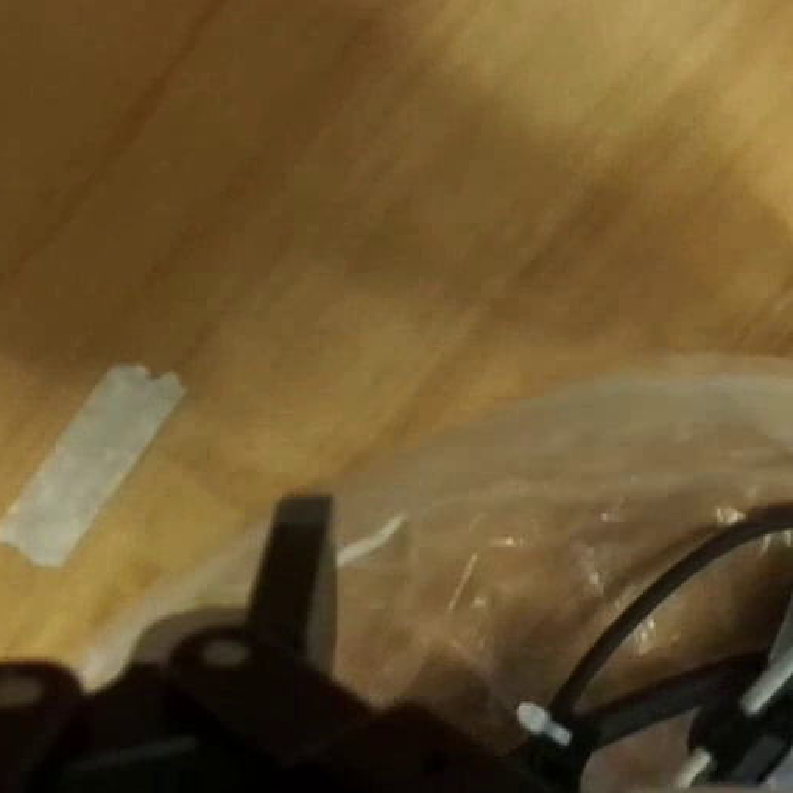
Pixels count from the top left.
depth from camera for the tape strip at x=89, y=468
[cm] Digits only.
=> 20.3
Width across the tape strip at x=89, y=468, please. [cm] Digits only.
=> 1.3
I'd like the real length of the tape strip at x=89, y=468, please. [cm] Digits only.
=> 4.1
